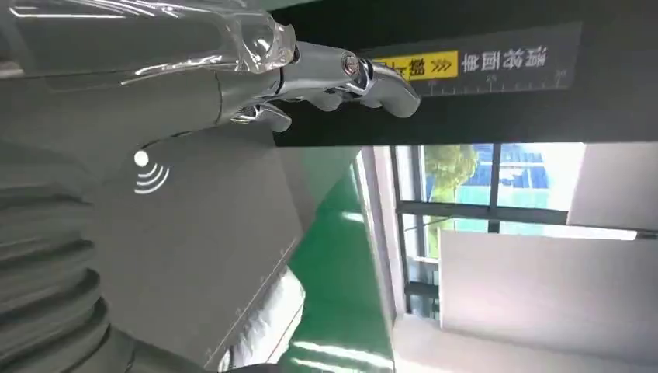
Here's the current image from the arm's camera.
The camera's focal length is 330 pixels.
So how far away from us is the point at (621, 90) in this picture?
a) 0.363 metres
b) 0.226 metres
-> b
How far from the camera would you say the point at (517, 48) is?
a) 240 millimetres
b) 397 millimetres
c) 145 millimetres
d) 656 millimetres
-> a
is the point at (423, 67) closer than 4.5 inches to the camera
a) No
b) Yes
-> a
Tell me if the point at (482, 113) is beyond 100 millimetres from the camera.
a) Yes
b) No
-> a
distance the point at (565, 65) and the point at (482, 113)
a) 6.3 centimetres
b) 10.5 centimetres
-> a
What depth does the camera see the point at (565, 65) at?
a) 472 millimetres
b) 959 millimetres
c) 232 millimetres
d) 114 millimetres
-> c
